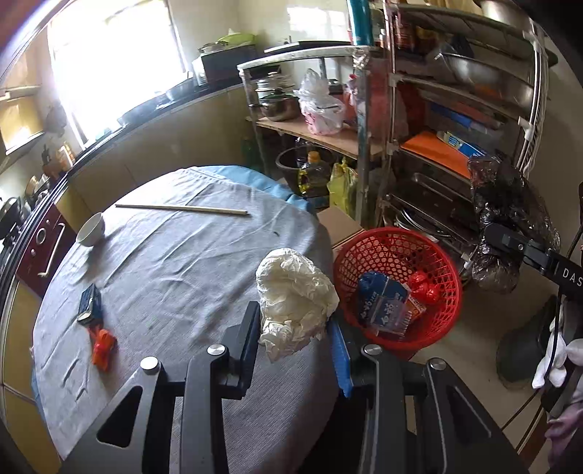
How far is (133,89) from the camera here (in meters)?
1.19

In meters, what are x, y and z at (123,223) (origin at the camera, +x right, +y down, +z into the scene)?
(-0.470, -0.077, 0.500)

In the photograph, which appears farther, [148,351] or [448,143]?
[448,143]

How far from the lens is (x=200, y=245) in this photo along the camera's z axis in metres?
0.38

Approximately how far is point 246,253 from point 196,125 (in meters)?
1.36

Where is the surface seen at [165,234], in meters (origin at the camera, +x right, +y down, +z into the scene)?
(-0.268, -0.035, 0.425)

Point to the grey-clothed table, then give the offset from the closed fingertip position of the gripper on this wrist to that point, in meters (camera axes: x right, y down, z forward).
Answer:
[175,276], offset (-0.198, 0.009, 0.215)

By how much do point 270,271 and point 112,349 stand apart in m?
0.36

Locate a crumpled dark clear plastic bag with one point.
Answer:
(509, 204)

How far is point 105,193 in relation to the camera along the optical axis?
112.2cm

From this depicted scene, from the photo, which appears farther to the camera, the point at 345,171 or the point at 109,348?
the point at 345,171

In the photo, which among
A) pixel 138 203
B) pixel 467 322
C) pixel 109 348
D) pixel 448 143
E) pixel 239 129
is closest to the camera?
pixel 109 348

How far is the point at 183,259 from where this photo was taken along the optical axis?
369 millimetres

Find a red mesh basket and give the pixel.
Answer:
(393, 231)

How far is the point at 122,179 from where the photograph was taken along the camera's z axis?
1.16 meters

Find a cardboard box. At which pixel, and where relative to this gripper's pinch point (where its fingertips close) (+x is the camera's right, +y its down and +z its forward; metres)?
[343, 226], offset (0.144, -0.103, 0.472)

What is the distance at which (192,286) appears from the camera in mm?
327

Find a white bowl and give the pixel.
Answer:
[91,229]

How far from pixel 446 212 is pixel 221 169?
665 millimetres

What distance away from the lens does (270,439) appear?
0.587 feet

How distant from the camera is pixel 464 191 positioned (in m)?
0.59

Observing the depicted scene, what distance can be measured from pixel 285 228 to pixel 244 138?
4.670ft

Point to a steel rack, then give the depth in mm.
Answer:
(456, 109), 399 mm
